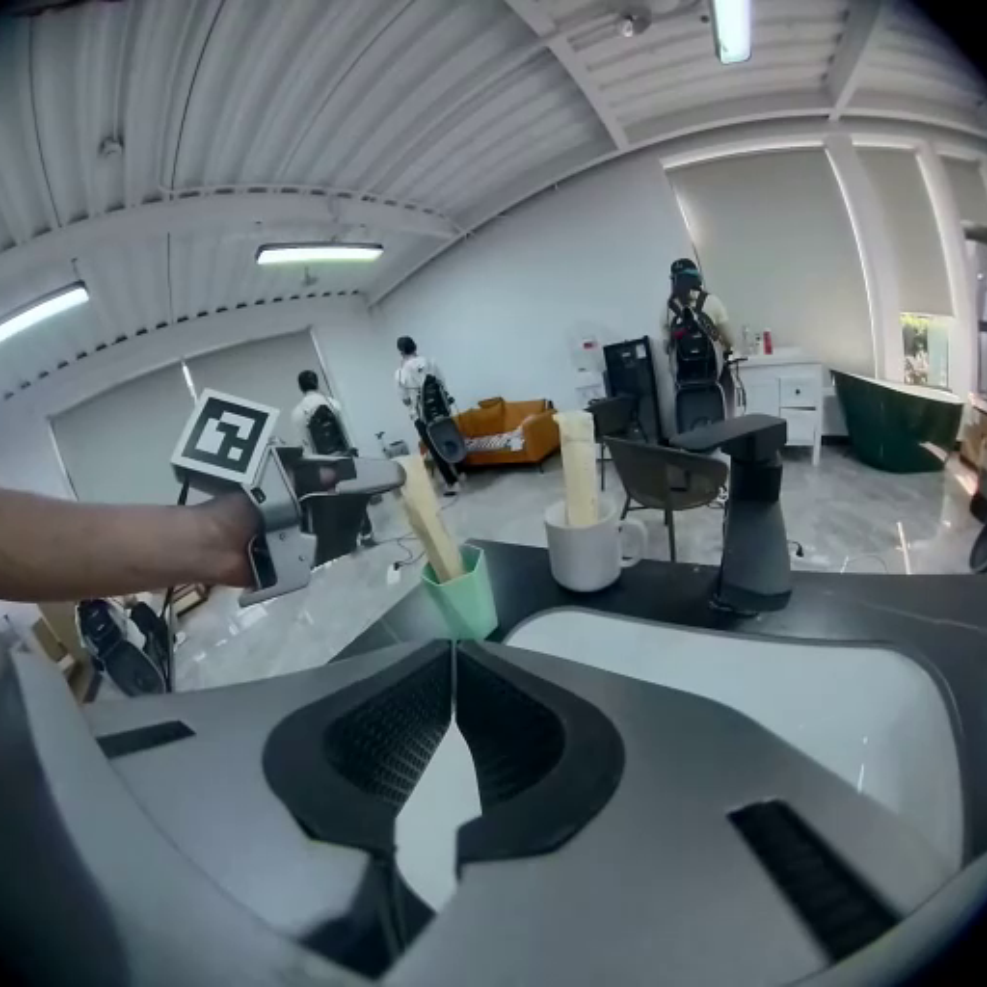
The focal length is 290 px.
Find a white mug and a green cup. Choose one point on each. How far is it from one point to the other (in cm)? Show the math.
White mug: at (588, 556), depth ≈ 29.7 cm
Green cup: at (463, 602), depth ≈ 27.7 cm
Gap in the image plane ≈ 14.1 cm
Depth gap = 29.7 − 27.7 = 2.0 cm
Total distance = √(gap in the image plane² + depth gap²) = √(14.1² + 2.0²) = 14.2 cm
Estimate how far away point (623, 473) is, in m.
1.180
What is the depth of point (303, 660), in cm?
134.5
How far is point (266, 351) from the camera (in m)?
3.053
